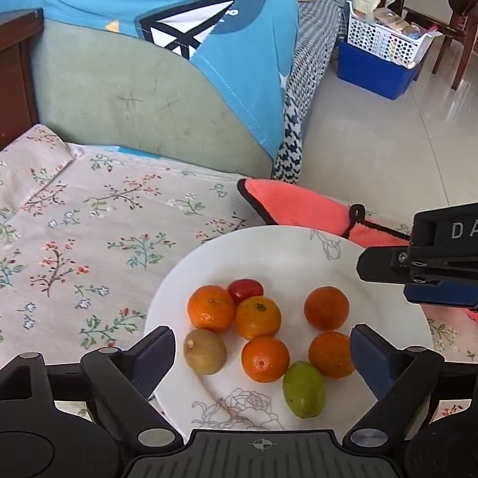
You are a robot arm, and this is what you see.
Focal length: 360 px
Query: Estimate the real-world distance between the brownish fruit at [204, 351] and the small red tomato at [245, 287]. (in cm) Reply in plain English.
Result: The straight-line distance between the brownish fruit and the small red tomato is 5.9cm.
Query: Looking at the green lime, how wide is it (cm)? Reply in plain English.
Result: Side to side, the width of the green lime is about 2.5cm.
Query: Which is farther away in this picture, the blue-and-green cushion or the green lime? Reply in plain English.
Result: Of the blue-and-green cushion and the green lime, the one farther from the camera is the blue-and-green cushion.
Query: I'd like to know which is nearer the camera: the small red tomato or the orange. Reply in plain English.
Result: Comparing how far the small red tomato and the orange are from the camera, the nearer is the orange.
